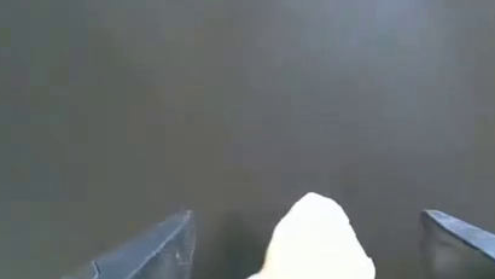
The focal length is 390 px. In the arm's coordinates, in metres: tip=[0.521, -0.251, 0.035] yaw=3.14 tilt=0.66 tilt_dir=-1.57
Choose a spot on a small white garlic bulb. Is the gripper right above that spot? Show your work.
Small white garlic bulb: pixel (312, 267)
Where the gripper would land: (314, 240)
Error right in the picture ≈ -0.001 m
Error up in the picture ≈ -0.008 m
Picture right, in the arm's axes = (cos(yaw), sin(yaw)) = (cos(3.14), sin(3.14)) = (-1.000, 0.002)
Picture up, in the arm's axes = (-sin(yaw), cos(yaw)) = (-0.002, -1.000)
Move = error right * picture right + error up * picture up = -0.001 * (-1.000, 0.002) + (-0.008) * (-0.002, -1.000) = (0.001, 0.008) m
Target = tip + move = (0.521, -0.251) + (0.001, 0.008) = (0.522, -0.243) m
Distance to move = sqrt(0.001^2 + 0.008^2) = 0.008 m
Lined up (within 0.02 m)? 0.008 < 0.02, so yes
